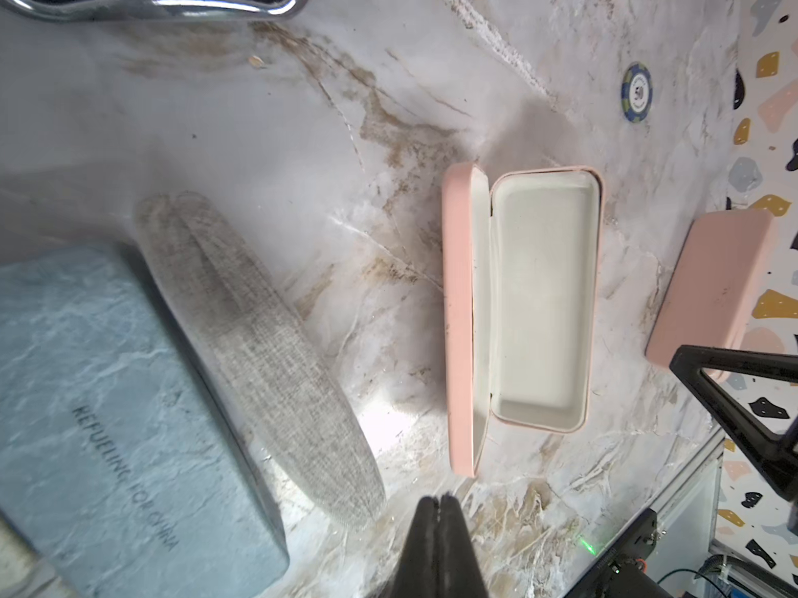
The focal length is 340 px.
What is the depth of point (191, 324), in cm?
11.1
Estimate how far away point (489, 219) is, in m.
0.216
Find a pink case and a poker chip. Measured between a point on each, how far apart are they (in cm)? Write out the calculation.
Pink case: pixel (500, 363), depth: about 25.3 cm
Poker chip: pixel (636, 86), depth: about 27.6 cm
Offset in the image plane: about 23.4 cm
Depth offset = 27.6 - 25.3 = 2.3 cm
Straight-line distance = sqrt(offset in the image plane^2 + depth offset^2) = sqrt(23.4^2 + 2.3^2) = 23.5 cm
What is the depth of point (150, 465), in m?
0.129
